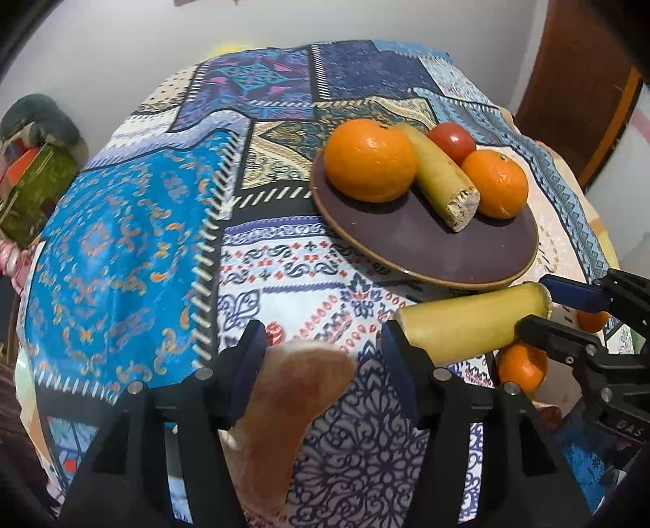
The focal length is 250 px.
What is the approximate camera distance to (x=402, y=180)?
15.4cm

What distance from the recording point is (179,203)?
0.606ft

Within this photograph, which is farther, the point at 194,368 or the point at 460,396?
the point at 194,368

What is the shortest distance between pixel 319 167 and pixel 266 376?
0.483 feet

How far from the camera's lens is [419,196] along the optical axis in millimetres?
186

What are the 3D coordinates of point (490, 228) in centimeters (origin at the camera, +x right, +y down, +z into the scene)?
(13.4, -2.8, 17.0)

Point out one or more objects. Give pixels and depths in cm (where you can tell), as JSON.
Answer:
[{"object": "dark purple plate", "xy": [426, 252], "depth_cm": 15.3}, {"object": "blurred brown-and-cream fruit", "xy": [297, 397], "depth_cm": 10.4}, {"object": "wooden door", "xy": [577, 81]}, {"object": "red tomato", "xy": [453, 140], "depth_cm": 17.9}]

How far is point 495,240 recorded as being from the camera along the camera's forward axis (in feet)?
0.527

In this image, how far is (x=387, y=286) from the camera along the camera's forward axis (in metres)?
0.152

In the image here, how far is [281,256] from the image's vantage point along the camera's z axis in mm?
155

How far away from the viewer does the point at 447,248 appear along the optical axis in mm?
157

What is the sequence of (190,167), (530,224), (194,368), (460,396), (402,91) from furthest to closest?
(402,91)
(190,167)
(530,224)
(194,368)
(460,396)

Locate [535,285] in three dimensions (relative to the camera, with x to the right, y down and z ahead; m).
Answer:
(0.136, 0.015, 0.119)

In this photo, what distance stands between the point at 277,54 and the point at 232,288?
1.506ft

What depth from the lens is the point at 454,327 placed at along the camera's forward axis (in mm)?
111

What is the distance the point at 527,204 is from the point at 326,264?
0.193 meters

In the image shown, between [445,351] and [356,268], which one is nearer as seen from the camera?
[445,351]

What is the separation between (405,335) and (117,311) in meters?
0.179
